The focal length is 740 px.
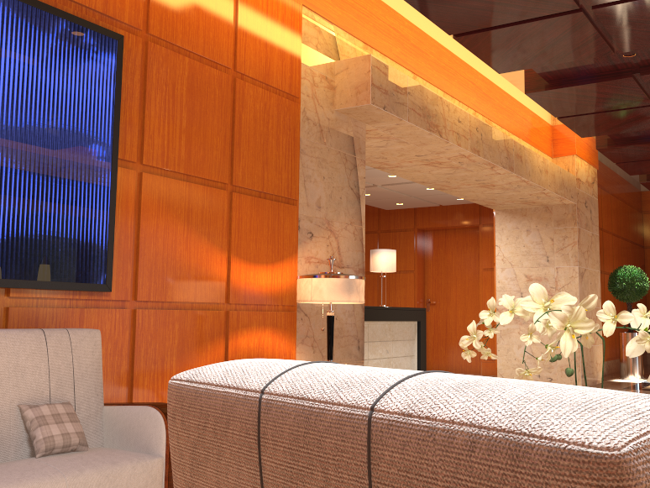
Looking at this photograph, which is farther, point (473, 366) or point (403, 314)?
point (473, 366)

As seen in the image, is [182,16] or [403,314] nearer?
[182,16]

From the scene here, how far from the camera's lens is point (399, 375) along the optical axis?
57cm

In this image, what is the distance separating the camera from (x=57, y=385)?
350cm

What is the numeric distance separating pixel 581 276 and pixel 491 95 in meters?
3.50

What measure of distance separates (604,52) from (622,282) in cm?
729

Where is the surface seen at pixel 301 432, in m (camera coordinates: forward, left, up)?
(0.60, 0.02, -0.15)

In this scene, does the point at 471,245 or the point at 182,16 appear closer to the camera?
the point at 182,16

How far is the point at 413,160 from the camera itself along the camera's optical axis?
8210 mm

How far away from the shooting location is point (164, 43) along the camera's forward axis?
461 cm

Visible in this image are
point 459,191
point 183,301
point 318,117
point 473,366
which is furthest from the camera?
point 473,366

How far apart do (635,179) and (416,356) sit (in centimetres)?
885

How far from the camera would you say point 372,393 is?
1.81 ft

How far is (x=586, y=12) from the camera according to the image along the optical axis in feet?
18.1

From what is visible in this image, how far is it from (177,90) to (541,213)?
8005mm

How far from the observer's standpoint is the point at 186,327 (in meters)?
4.64

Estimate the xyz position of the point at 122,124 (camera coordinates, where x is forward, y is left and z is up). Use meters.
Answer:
(4.28, 1.16, 0.68)

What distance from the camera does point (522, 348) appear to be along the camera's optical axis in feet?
37.4

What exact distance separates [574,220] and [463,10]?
21.1 feet

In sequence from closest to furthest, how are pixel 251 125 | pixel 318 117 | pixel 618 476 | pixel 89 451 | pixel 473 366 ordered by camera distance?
pixel 618 476 < pixel 89 451 < pixel 251 125 < pixel 318 117 < pixel 473 366

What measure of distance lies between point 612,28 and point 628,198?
11.1 metres

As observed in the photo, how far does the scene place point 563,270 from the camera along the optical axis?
11.2m

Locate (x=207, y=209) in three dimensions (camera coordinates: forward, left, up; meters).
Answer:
(4.85, 0.76, 0.22)
